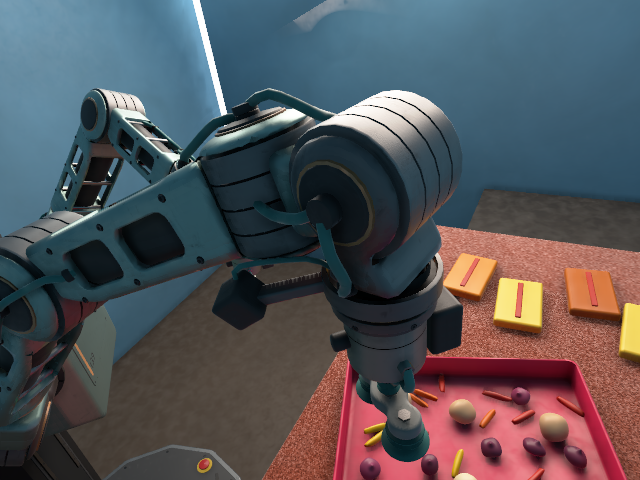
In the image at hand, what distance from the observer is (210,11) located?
214.2 centimetres

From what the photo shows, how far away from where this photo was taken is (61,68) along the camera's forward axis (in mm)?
1739

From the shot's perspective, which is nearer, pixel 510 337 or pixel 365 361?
pixel 365 361

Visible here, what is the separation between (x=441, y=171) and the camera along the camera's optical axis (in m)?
0.20

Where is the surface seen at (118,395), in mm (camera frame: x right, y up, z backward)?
(-911, -703, -1999)

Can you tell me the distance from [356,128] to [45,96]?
192.4 centimetres

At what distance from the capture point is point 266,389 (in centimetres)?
191.9

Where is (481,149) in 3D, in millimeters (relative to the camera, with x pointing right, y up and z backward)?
(691, 387, -1892)

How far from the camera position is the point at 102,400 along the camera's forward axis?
821mm

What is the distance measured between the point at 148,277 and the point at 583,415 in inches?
35.63

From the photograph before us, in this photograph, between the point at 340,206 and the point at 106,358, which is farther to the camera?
the point at 106,358

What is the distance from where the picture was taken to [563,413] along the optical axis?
34.82 inches

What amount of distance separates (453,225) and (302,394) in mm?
1061

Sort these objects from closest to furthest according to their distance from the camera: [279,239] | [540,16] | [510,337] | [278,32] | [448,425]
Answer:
[279,239] → [448,425] → [510,337] → [540,16] → [278,32]

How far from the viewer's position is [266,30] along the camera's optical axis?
6.755 feet

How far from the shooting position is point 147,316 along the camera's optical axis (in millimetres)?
2315

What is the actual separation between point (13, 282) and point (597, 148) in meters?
1.91

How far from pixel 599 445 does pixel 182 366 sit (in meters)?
1.75

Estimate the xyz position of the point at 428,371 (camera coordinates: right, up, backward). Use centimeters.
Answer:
(24.6, -29.8, -100.2)

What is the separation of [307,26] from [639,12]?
122.7 cm

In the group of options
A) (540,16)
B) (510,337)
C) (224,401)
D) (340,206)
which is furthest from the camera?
(224,401)

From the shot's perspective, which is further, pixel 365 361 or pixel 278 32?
pixel 278 32

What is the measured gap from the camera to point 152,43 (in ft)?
6.87
